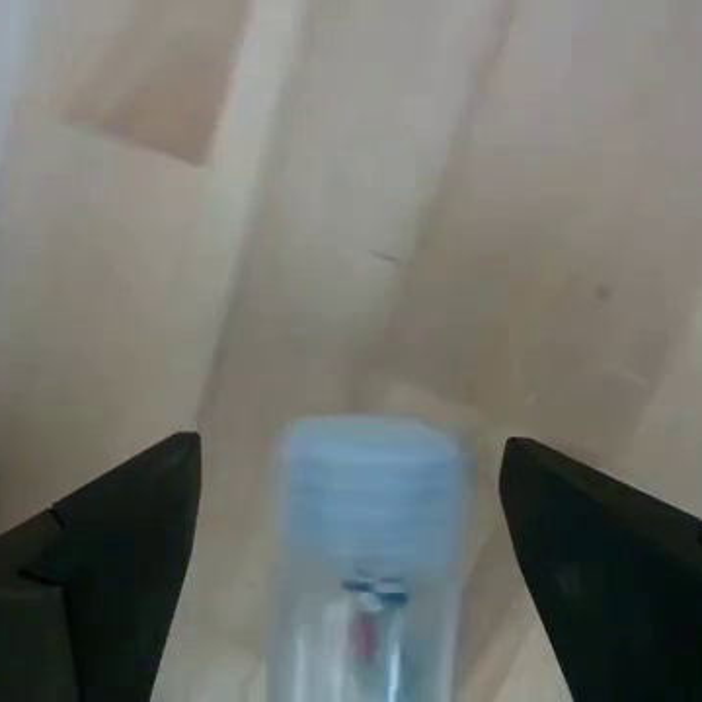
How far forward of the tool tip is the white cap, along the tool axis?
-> 0.7 cm
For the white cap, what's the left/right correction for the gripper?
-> Right by 0.5 cm
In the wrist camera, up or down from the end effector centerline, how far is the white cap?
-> Down by 0.5 cm
